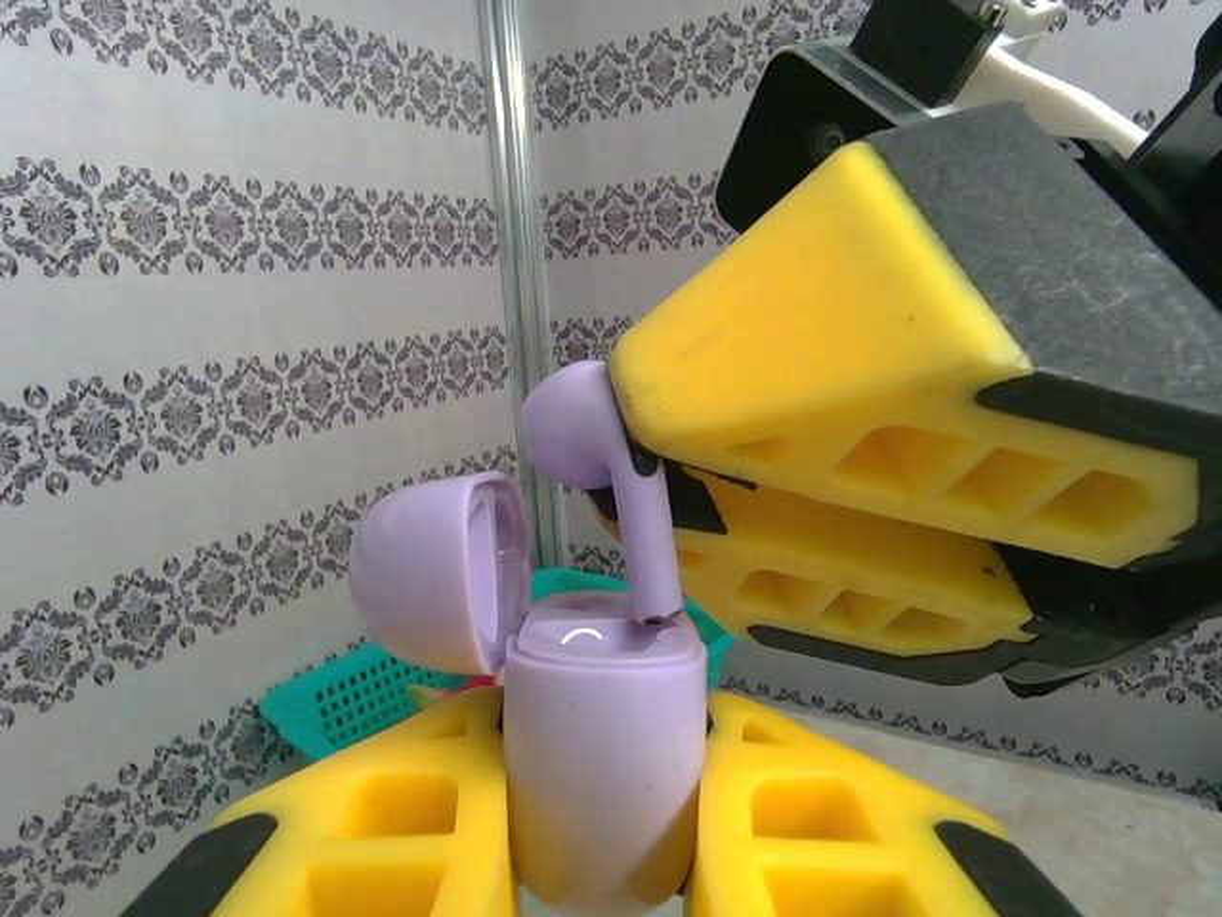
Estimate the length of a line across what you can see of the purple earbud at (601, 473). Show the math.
Real span ≈ 3.2 cm
Edge pixels: (548, 378), (680, 611)
Apparent span = √((680 − 548)² + (611 − 378)²) = 268 px
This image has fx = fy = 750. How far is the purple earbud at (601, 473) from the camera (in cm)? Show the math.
Depth = focal length × real span / apparent span = 750 × 3.2 / 268 = 9.0 cm
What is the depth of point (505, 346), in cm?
84.9
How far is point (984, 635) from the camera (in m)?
0.11
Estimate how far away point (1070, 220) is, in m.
0.08
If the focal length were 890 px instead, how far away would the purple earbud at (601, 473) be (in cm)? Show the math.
Depth = focal length × real span / apparent span = 890 × 3.2 / 268 = 10.6 cm
